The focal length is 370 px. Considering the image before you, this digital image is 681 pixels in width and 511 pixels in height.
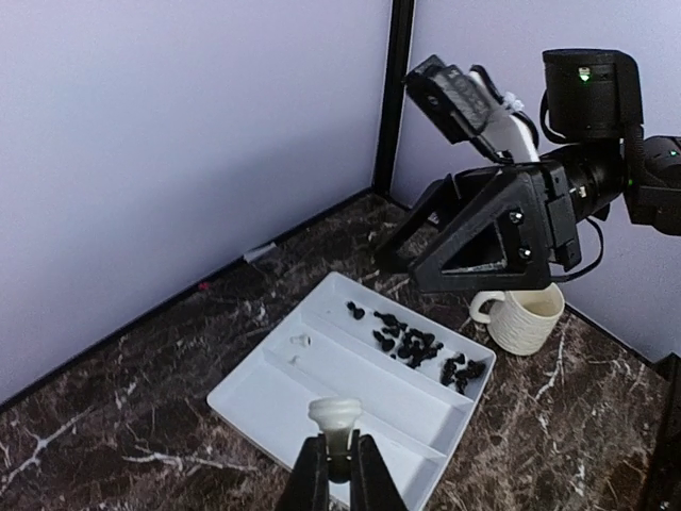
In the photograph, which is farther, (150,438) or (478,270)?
(150,438)

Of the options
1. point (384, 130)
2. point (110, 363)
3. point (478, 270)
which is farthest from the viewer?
point (384, 130)

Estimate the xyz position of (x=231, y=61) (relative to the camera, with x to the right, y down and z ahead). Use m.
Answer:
(-0.132, -0.259, 0.425)

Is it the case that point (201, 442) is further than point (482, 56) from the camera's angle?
No

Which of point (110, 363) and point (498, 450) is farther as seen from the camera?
point (110, 363)

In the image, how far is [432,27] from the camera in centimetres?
56.4

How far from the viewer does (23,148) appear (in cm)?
28.8

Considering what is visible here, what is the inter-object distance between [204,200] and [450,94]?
42.2 cm

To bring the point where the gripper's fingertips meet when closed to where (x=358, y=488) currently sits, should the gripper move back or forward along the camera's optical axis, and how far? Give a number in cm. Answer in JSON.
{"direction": "back", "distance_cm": 2.4}

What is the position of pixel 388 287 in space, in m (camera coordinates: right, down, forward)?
(0.090, 0.049, 0.567)

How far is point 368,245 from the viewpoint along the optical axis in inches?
25.23

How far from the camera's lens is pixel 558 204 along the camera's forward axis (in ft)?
0.563

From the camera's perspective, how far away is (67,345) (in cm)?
44.2

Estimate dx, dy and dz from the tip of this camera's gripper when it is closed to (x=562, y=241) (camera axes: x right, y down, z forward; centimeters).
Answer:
(12.6, -6.3, 8.3)

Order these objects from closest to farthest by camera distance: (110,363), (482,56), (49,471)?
(49,471)
(110,363)
(482,56)

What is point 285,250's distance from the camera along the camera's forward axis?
2.043ft

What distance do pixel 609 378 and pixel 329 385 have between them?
0.435 metres

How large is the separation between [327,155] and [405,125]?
0.641 feet

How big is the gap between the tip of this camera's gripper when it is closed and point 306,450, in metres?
0.016

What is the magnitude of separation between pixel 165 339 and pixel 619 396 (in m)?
0.688

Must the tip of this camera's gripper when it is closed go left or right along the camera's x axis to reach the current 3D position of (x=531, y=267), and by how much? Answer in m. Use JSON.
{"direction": "right", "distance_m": 0.105}

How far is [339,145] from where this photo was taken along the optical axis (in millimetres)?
674

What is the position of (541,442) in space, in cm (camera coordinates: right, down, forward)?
(26.9, 23.7, 37.3)

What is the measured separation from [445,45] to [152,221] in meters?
0.577

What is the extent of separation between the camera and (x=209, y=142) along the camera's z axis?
0.472 m

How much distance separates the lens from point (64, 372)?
16.55 inches

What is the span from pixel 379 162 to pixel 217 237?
0.397m
